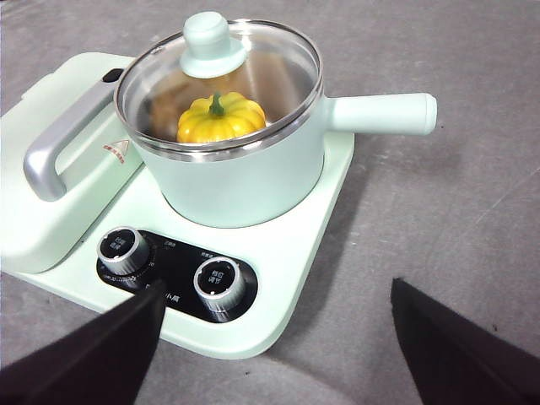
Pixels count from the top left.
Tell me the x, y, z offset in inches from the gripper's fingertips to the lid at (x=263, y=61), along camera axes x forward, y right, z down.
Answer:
7.6, -0.5, -5.7
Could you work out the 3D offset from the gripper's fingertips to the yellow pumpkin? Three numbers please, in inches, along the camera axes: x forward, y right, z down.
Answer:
7.5, -1.9, -3.9
